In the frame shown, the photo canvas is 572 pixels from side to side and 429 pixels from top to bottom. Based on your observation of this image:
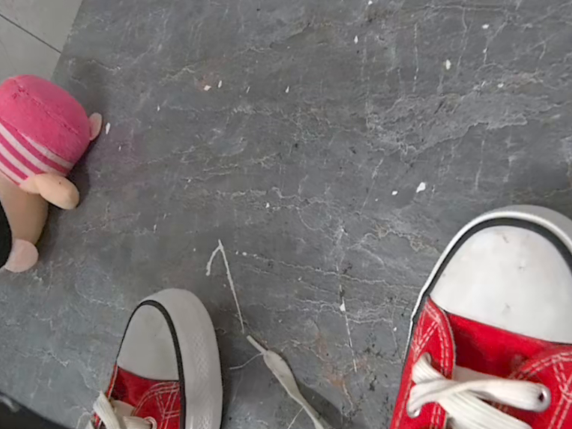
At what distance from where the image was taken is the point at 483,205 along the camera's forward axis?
254 mm

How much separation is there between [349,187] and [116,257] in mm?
224

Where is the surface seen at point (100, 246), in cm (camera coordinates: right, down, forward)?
(-15.5, 2.9, 45.8)

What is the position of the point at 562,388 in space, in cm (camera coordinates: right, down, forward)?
(10.2, 6.0, 16.9)

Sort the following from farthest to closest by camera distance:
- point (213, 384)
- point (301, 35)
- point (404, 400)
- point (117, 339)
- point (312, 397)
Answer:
point (117, 339) > point (301, 35) > point (213, 384) > point (312, 397) > point (404, 400)

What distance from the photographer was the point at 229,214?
0.371 meters

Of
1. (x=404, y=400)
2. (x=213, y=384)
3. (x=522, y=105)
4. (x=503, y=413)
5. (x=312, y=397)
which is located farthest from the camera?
(x=213, y=384)

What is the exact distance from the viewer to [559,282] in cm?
18.1

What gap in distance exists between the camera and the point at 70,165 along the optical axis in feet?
1.657

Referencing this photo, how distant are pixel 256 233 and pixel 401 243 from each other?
4.33 inches

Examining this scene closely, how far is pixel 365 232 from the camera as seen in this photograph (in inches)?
11.62

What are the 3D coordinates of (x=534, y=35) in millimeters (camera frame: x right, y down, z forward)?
(134, -88, 266)

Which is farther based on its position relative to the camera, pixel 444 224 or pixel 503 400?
pixel 444 224

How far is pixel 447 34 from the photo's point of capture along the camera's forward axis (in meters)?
0.300

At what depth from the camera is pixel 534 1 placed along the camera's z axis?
0.890 ft

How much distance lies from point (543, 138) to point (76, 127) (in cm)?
40.0

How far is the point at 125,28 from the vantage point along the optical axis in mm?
535

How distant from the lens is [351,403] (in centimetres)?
26.7

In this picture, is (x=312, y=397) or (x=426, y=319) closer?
(x=426, y=319)

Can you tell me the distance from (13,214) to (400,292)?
37.1 cm

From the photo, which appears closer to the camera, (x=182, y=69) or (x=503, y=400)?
(x=503, y=400)

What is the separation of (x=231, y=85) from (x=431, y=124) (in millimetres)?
178

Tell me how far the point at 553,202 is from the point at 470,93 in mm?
78
